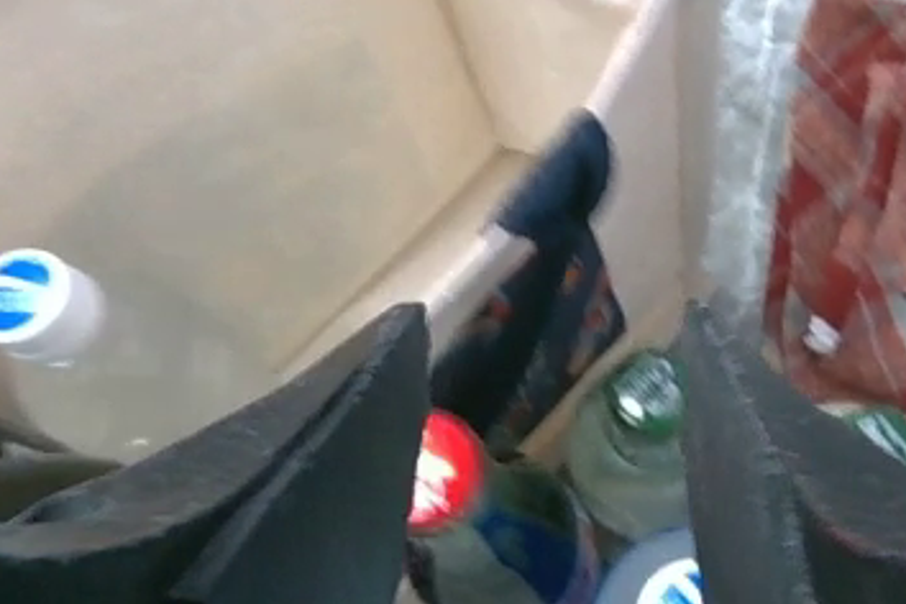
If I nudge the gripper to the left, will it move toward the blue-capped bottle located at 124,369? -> Yep
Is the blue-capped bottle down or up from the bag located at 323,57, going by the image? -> down
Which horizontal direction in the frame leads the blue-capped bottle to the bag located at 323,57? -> right
